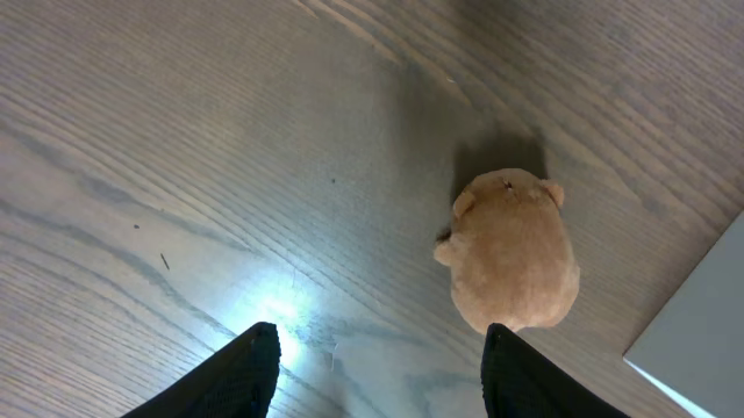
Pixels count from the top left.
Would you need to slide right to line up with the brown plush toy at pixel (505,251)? Yep.
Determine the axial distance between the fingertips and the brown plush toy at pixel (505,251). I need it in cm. Approximately 11.6cm.
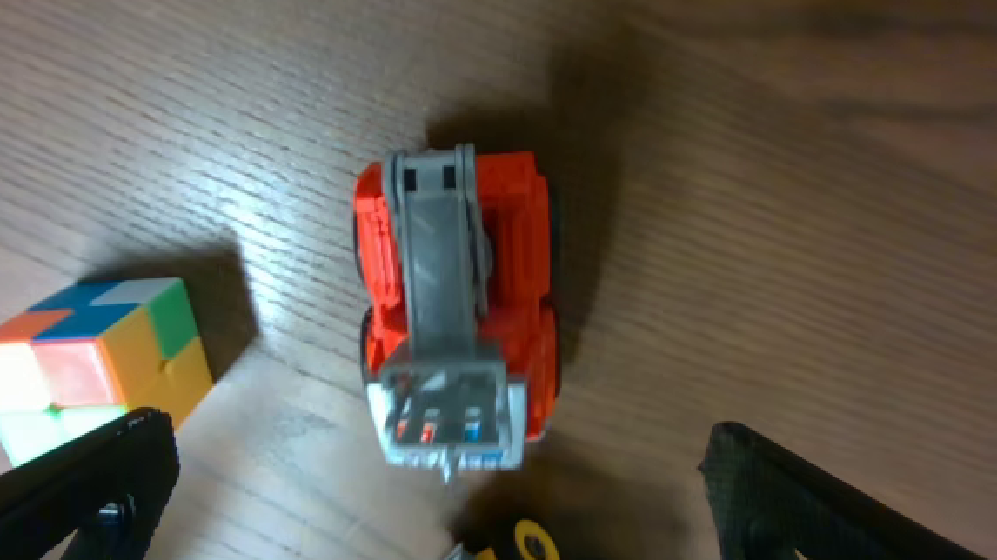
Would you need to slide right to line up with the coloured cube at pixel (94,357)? Nope.
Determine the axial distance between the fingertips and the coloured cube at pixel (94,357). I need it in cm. Approximately 7.1cm.
